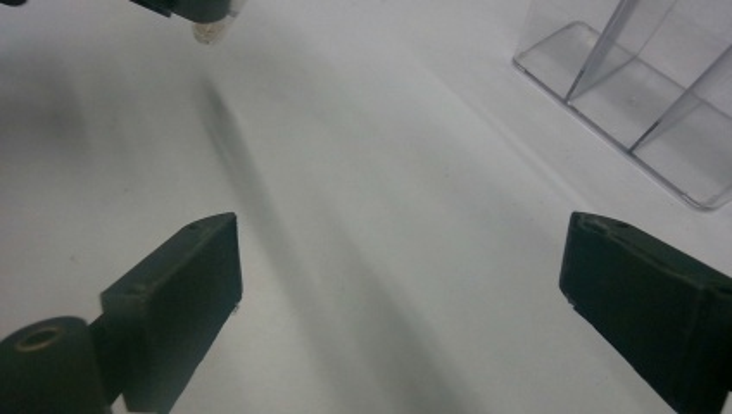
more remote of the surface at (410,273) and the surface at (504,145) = surface at (504,145)
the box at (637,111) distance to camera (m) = 0.201
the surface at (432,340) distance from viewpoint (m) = 0.158
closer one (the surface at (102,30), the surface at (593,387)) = surface at (593,387)
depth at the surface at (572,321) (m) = 0.157
